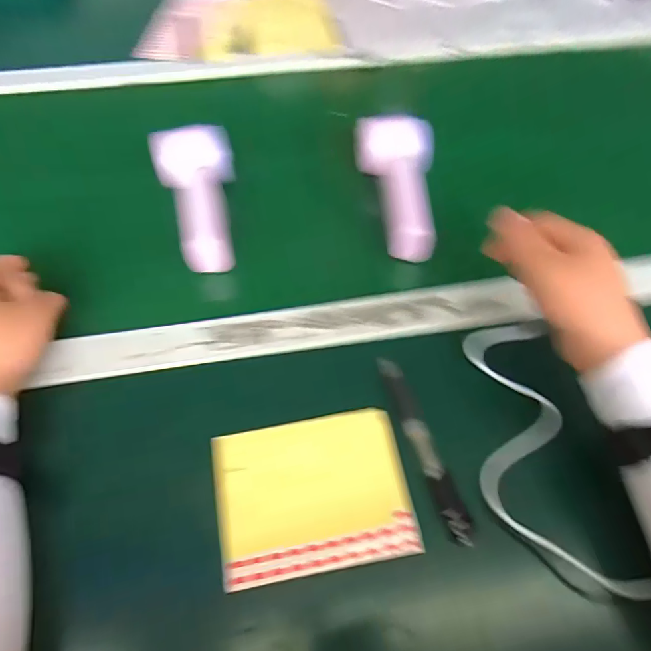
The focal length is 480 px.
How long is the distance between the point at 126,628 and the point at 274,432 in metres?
0.181

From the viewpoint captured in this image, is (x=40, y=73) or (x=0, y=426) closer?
(x=0, y=426)

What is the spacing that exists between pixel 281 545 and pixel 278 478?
1.65 inches

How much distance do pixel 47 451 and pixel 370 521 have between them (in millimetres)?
236

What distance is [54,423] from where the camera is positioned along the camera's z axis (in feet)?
1.176

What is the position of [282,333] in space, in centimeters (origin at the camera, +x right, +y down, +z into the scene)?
(-3.6, 0.6, 40.4)

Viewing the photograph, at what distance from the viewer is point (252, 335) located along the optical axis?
403 millimetres

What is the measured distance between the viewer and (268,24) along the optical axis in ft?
2.321

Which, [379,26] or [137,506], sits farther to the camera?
[379,26]

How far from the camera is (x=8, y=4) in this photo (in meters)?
0.888

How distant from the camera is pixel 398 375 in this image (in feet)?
1.232

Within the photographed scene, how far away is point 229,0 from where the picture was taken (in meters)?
0.740

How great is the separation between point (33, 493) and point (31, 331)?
0.116 m

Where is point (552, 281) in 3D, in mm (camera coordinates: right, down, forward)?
(146, -28, 311)

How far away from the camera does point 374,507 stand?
12.73 inches

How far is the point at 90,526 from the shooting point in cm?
36.4

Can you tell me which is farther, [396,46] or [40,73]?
[396,46]

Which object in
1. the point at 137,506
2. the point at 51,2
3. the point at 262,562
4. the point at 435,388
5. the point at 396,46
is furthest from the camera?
the point at 51,2

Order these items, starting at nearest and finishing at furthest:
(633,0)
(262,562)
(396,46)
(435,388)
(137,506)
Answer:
1. (262,562)
2. (137,506)
3. (435,388)
4. (396,46)
5. (633,0)

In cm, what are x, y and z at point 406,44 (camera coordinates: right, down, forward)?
(11.9, -41.5, 71.5)

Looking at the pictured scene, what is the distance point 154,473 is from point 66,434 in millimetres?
82

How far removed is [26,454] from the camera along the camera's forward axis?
337 millimetres

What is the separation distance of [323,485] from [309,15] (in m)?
0.682
